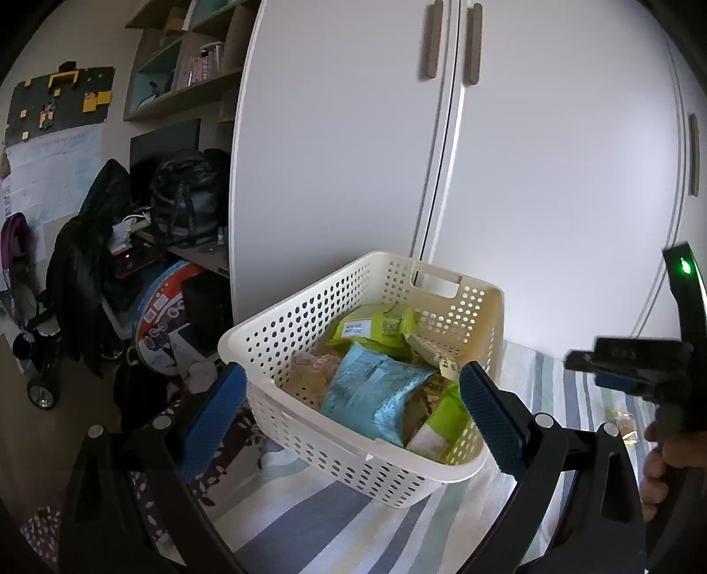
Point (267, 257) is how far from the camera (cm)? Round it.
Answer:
56 cm
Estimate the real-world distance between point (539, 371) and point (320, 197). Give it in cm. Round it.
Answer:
46 cm
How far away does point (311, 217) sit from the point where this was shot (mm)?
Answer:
474 mm
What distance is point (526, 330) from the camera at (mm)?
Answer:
371 mm
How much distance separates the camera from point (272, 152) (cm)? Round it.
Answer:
46 cm
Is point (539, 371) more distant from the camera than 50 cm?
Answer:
No
